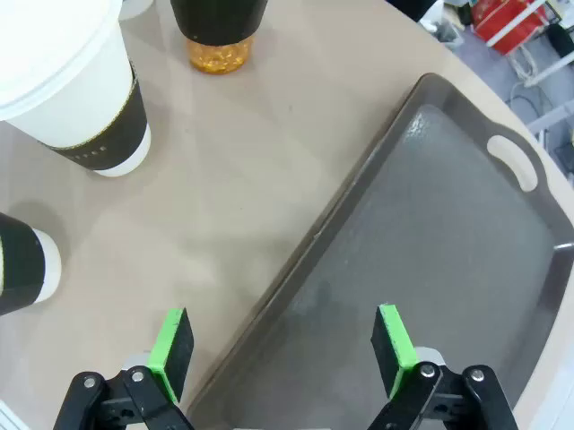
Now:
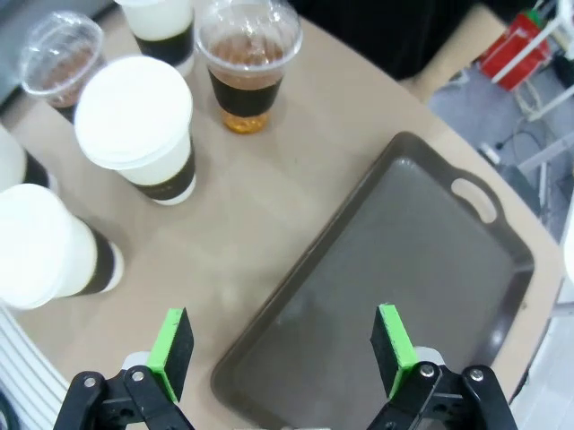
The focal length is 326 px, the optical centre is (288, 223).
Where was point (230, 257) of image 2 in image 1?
[202, 245]
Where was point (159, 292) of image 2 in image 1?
[109, 298]
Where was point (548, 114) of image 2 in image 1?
[544, 80]
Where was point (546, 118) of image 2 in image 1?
[542, 85]
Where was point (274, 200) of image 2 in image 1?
[263, 161]
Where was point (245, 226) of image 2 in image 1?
[222, 200]
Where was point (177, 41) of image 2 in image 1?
out of view
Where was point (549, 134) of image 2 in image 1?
[545, 101]
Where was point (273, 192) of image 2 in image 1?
[260, 150]
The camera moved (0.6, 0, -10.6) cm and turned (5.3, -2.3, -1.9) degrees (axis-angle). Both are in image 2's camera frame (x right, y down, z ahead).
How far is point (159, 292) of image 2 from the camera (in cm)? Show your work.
Match in image 1: (109, 298)
Lens distortion: too large to triangulate
Depth by eye ≈ 33.0 cm
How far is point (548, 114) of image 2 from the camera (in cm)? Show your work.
Match in image 1: (544, 80)
Lens distortion: too large to triangulate
Depth by eye ≈ 178.5 cm
